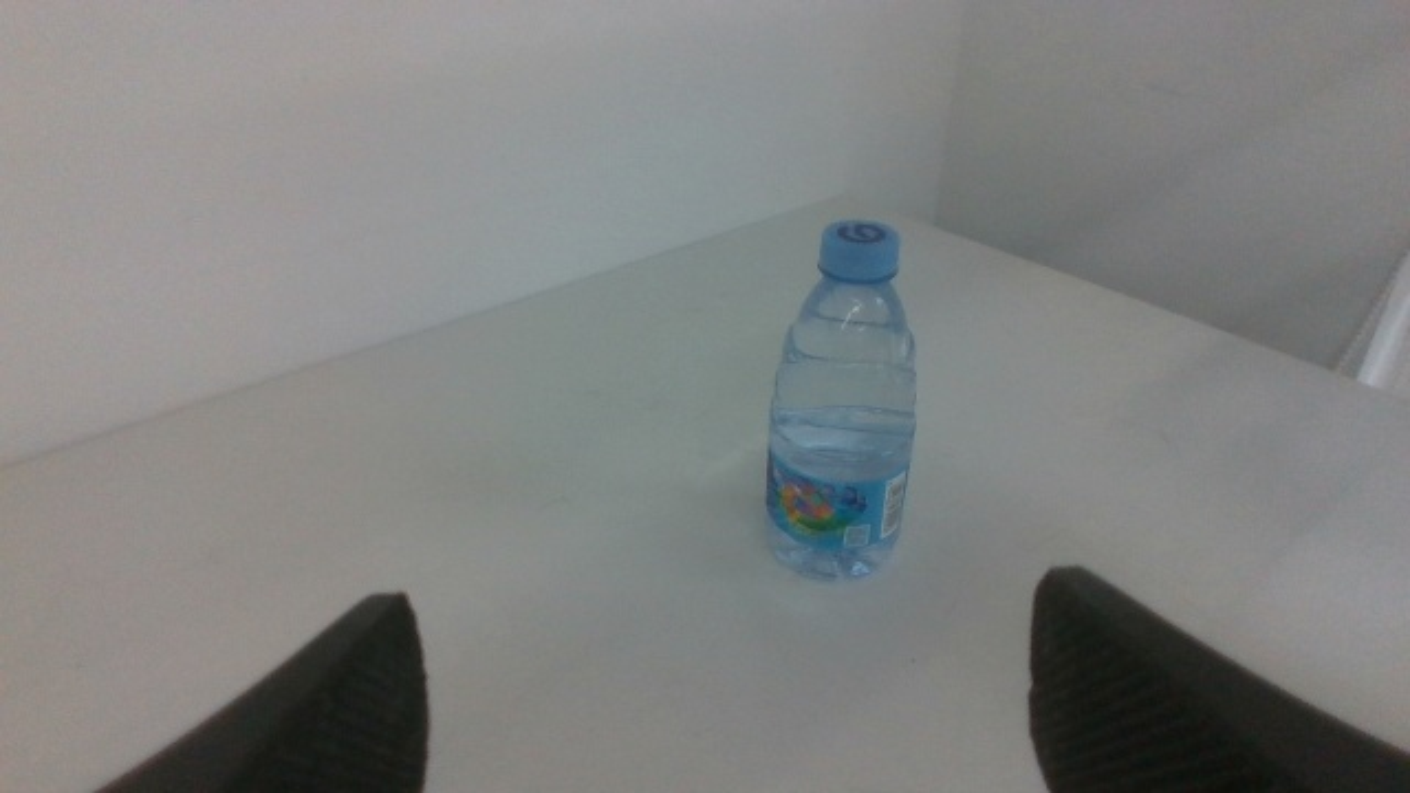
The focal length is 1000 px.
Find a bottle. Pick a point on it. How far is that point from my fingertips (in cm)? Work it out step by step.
Where the fingertips would meet: at (738, 655), depth ≈ 11.9 cm
Bottle: at (844, 384), depth ≈ 42.0 cm
Forward = object depth - fingertip depth = 42.0 - 11.9 = 30.1 cm
Right of the fingertips ≈ 5.5 cm
Down from the fingertips ≈ -3.6 cm
Straight-line distance = sqrt(forward^2 + right^2 + down^2) = sqrt(30.1^2 + 5.5^2 + (-3.6)^2) = 30.8 cm
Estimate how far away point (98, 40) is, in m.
0.49
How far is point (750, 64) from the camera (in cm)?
77.8
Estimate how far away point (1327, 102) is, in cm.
73.6
